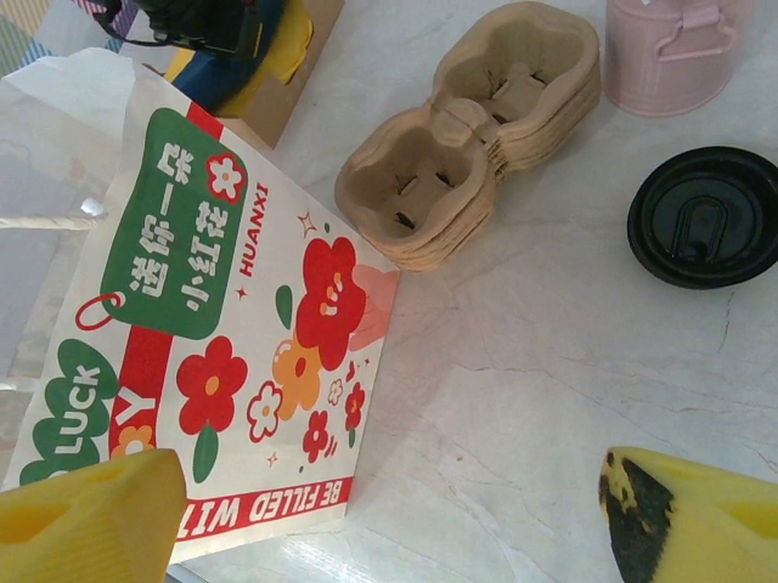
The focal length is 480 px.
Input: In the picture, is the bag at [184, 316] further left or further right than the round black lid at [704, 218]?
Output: Left.
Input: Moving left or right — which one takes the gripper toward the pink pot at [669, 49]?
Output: Right.
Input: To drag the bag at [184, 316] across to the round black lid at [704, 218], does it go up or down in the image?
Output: Up.
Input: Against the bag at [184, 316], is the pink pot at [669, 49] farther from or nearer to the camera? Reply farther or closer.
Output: Farther.
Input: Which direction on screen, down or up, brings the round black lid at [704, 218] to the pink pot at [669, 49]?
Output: Up.
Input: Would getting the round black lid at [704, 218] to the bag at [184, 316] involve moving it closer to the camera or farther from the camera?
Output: Closer.
